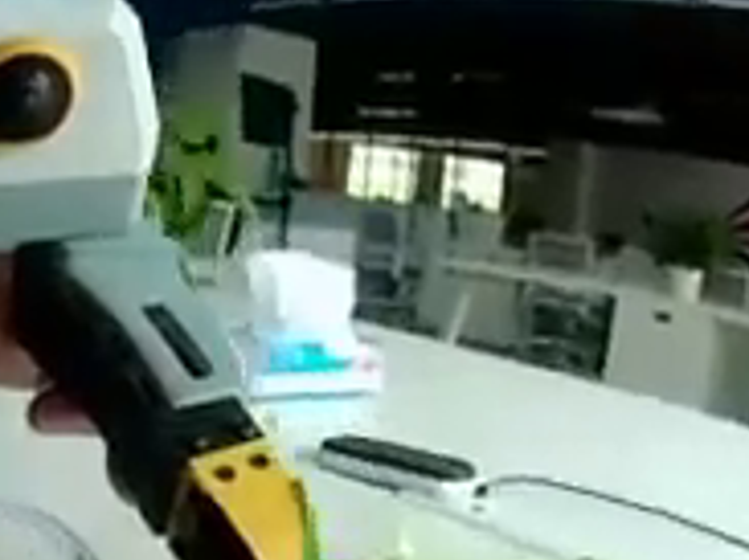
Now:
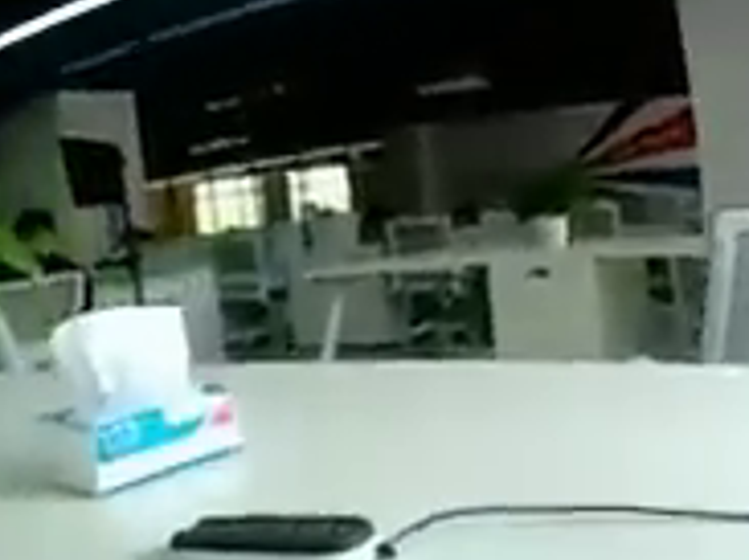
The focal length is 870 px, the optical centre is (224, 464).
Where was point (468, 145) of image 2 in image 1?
[627, 177]
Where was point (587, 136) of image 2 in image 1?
[741, 200]
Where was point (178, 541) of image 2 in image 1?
[327, 444]
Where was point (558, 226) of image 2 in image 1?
[692, 280]
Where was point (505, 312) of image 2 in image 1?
[621, 346]
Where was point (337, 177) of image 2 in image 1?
[492, 175]
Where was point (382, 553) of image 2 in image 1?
[479, 491]
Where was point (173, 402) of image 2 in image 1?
[333, 342]
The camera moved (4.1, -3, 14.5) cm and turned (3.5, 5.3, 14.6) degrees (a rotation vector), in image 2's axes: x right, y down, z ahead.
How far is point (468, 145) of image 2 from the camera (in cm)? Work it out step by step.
Same point in image 1: (627, 177)
Lens distortion: too large to triangulate
Estimated depth ≈ 514.7 cm
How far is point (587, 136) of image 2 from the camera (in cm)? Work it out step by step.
Same point in image 1: (741, 200)
Lens distortion: too large to triangulate
Estimated depth ≈ 483.3 cm
